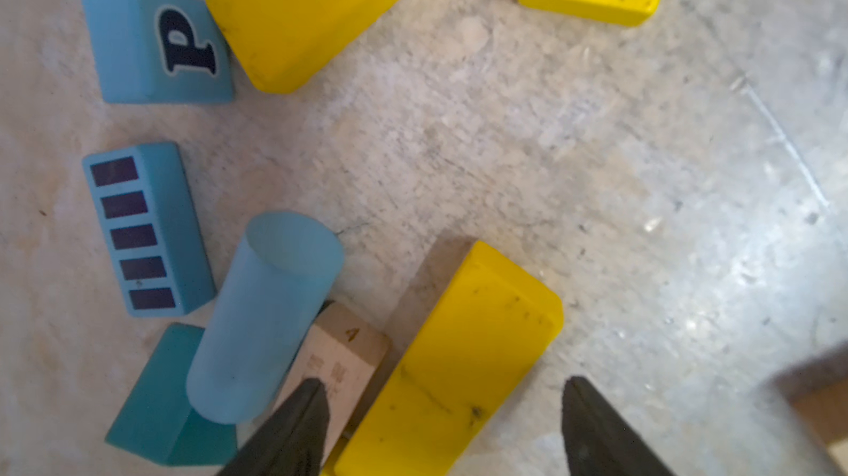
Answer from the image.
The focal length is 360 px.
> From the camera's view, if a tape measure were pulled out from the gripper to reach the small blue cube at x=156, y=38, which way would it extend, right or left?
left
> If a printed copy of the photo were rotated by 180 degrees twice, where would the small blue cube at x=156, y=38 be, left or right?
left
